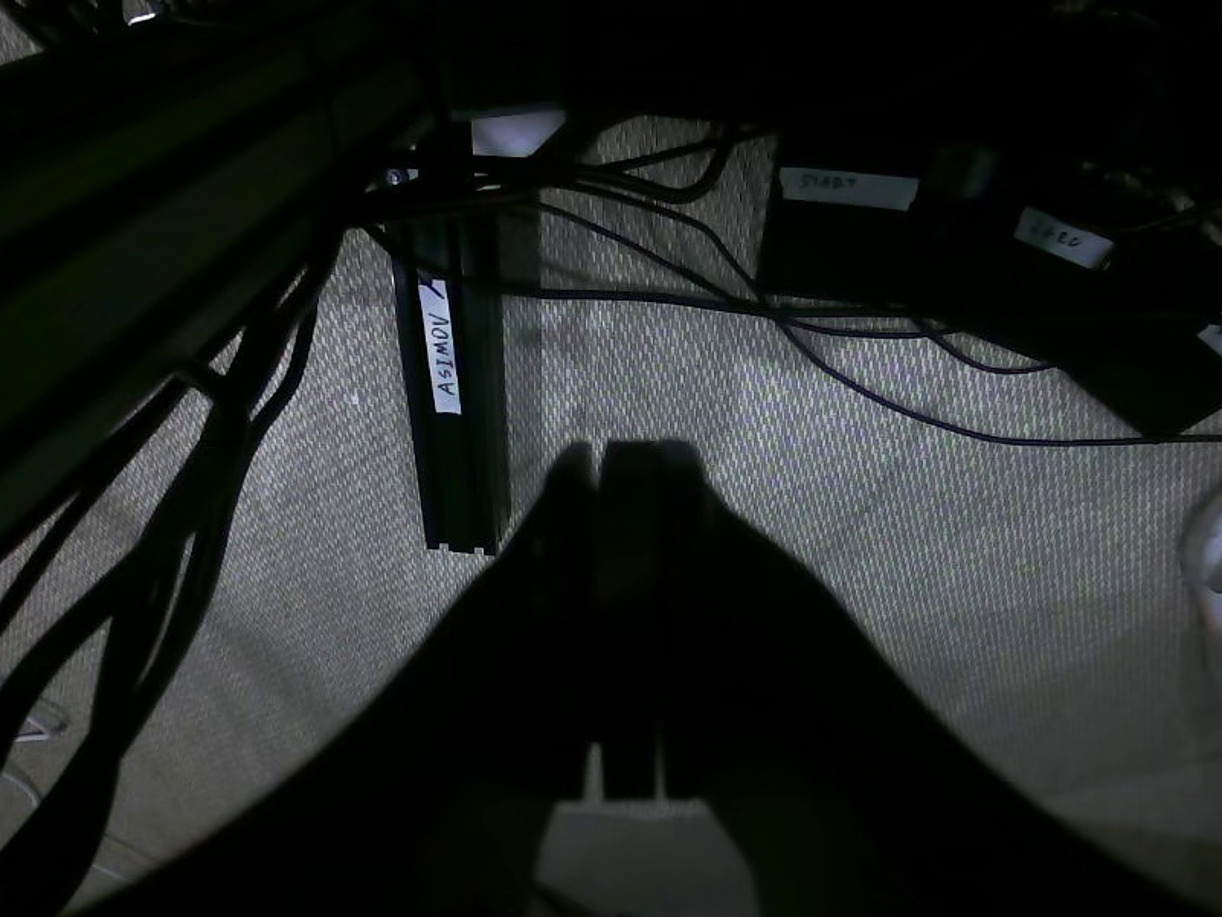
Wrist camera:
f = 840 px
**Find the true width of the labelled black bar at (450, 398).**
Roughly 7.6 cm.

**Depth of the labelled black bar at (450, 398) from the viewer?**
64.6 cm from the camera.

